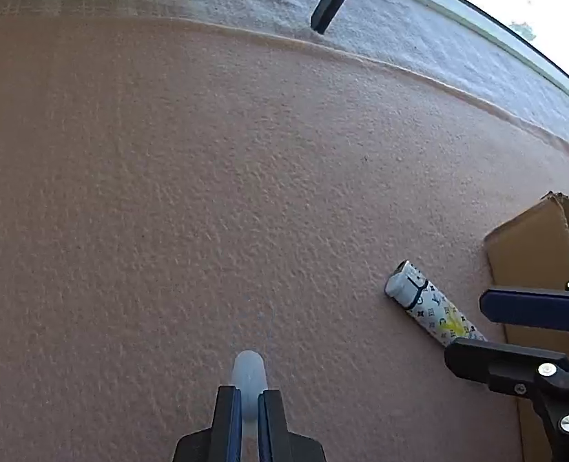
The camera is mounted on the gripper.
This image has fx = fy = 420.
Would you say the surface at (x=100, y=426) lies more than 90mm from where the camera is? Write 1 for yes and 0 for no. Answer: 1
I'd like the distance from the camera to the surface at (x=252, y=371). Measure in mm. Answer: Approx. 136mm
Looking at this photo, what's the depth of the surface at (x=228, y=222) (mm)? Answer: Approx. 185mm
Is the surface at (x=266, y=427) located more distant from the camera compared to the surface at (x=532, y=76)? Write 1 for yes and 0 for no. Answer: 0
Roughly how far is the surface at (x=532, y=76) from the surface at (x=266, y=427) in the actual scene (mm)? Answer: Approx. 730mm
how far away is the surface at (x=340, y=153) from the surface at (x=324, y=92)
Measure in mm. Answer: Approx. 51mm
